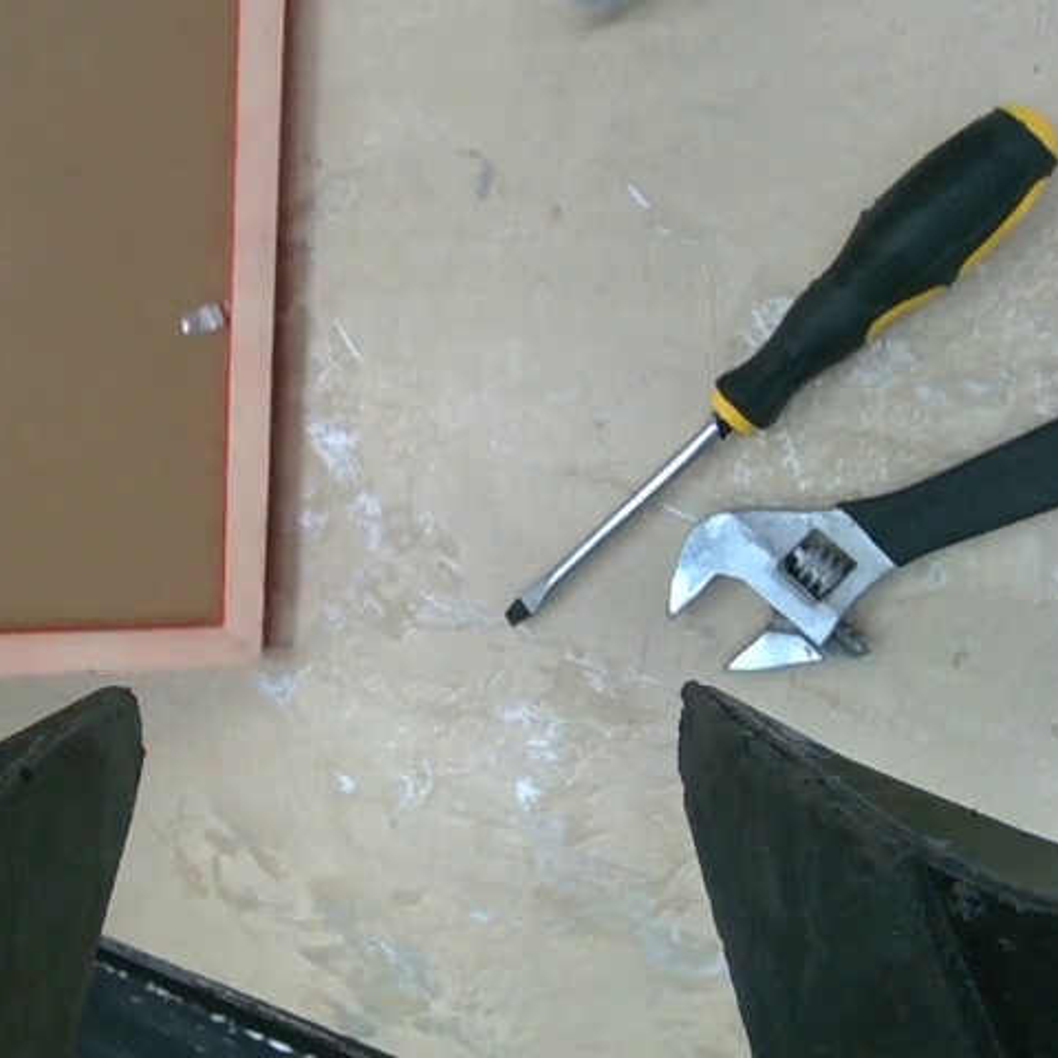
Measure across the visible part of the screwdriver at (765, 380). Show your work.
True size: about 20.0 cm
Edge pixels: (507, 619), (1046, 121)
Size in pixels = sqrt((1046 - 507)^2 + (619 - 121)^2) = 734 px
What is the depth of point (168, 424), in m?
0.36
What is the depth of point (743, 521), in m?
0.28
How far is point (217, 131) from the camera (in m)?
0.36
